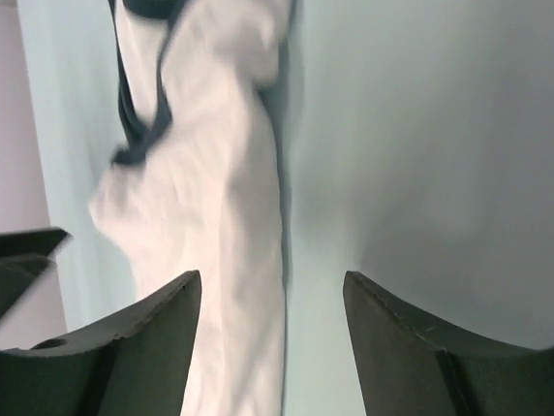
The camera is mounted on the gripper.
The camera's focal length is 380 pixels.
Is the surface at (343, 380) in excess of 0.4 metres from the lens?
No

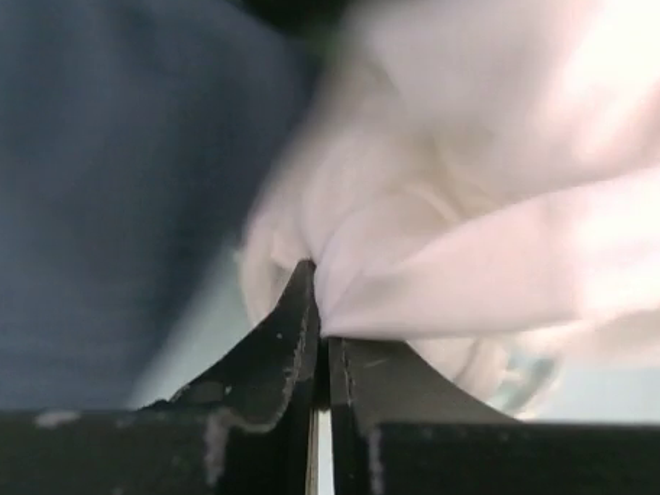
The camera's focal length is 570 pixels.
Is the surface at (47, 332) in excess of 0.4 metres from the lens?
No

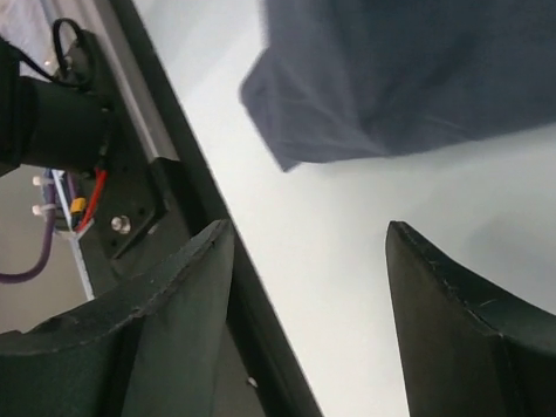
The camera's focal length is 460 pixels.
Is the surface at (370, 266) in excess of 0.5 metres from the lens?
No

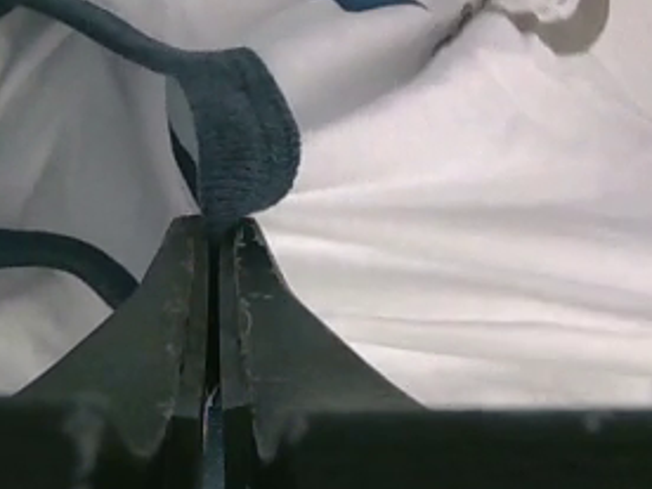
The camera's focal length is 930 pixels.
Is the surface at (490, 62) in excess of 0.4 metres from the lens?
No

